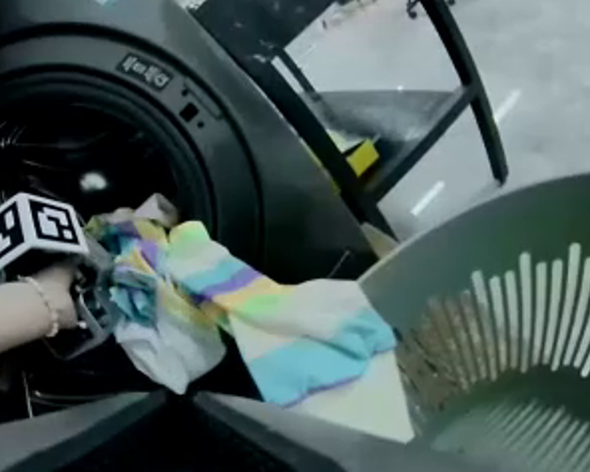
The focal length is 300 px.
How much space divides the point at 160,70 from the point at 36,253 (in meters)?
0.23

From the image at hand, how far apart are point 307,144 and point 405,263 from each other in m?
0.44

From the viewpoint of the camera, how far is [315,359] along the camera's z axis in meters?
0.20

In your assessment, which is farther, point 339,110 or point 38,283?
point 339,110

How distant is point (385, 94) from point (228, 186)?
0.80 metres

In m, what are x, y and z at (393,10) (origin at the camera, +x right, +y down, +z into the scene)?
(1.091, -2.126, 2.654)

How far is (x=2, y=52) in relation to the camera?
0.18 metres

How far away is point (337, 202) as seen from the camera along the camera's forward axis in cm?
46.3

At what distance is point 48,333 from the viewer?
0.659ft

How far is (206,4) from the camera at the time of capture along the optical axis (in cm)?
40.1

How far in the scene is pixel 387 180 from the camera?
71.6 cm

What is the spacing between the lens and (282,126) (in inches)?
14.89

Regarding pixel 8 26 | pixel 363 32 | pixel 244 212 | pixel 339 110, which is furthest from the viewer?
pixel 363 32

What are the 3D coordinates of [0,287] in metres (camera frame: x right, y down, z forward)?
(-0.243, 0.045, 0.170)

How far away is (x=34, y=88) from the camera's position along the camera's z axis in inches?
8.41

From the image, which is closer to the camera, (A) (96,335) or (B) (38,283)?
(B) (38,283)

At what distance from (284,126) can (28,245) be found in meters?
0.32

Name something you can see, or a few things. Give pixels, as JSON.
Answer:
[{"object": "cloth", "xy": [242, 301]}]
